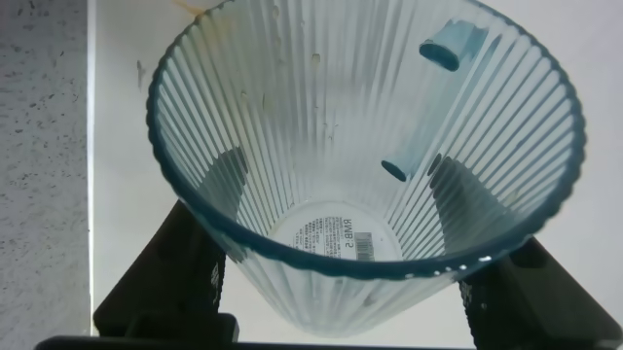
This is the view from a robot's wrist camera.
1. Say the depth of the point at (x=21, y=302). Measure in centimeters. Roughly is fine. Answer in a sentence.
From where the picture was taken, the point at (x=21, y=302) is about 30 cm away.
2. Does the camera see the point at (x=600, y=54) from a shorter distance than the point at (x=47, y=327)? (yes/no)
yes
3. Between the point at (x=33, y=149) and the point at (x=106, y=332), which is at greater depth? Answer in a sentence.
Of the point at (x=33, y=149) and the point at (x=106, y=332), the one with the larger depth is the point at (x=33, y=149).
4. whether the point at (x=166, y=300) is farther from the viewer than the point at (x=68, y=30)
(yes/no)
no
5. The point at (x=106, y=332) from the point at (x=600, y=54), distance? Measure in centimeters. Roughly is fine. Answer in a sentence.
The segment joining the point at (x=106, y=332) and the point at (x=600, y=54) has a length of 30 cm.
6. Quick check: how far is the point at (x=21, y=302) from the point at (x=47, y=327)? Measure in centimeters. Roughly is fine. Answer in a sentence.
The estimated distance from the point at (x=47, y=327) to the point at (x=21, y=302) is 9 cm.
7. How far is the point at (x=166, y=300) located from the point at (x=68, y=30)? Measure in centimeters. Roughly is fine. Answer in a sentence.
The point at (x=166, y=300) and the point at (x=68, y=30) are 22 cm apart.
